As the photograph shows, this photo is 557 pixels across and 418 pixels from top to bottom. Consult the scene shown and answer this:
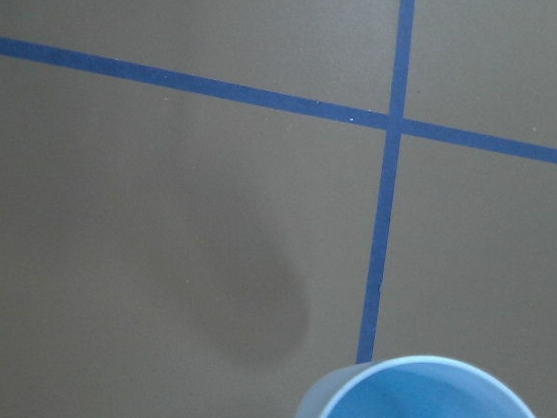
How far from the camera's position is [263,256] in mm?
264

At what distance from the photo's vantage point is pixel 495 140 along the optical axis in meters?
0.294

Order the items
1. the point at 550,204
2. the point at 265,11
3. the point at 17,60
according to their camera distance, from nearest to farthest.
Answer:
the point at 17,60 → the point at 265,11 → the point at 550,204

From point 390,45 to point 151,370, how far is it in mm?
233

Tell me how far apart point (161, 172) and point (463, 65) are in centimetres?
19.5

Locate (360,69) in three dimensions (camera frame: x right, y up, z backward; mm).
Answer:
(49, 83, -280)

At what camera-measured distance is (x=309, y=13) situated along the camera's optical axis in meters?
0.276

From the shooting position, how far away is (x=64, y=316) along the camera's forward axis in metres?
0.242

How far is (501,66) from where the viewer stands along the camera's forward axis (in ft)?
0.976

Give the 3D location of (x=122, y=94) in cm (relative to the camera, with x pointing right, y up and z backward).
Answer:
(-8.6, 6.3, -25.4)

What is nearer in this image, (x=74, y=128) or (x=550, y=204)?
(x=74, y=128)

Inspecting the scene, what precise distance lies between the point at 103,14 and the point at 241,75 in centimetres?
8.2

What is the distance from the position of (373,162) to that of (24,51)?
0.202m

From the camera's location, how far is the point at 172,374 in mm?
251

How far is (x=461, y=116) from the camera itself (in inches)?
11.45

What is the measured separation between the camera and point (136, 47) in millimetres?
257

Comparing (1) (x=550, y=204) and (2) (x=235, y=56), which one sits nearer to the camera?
(2) (x=235, y=56)

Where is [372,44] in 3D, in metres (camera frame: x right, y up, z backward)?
(0.056, 0.098, -0.282)

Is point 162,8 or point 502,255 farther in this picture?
point 502,255

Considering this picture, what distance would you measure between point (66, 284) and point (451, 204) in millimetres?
226

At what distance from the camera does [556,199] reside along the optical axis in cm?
30.0

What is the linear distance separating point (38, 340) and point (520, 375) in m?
0.280

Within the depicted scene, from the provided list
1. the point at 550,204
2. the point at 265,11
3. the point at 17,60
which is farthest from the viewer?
the point at 550,204
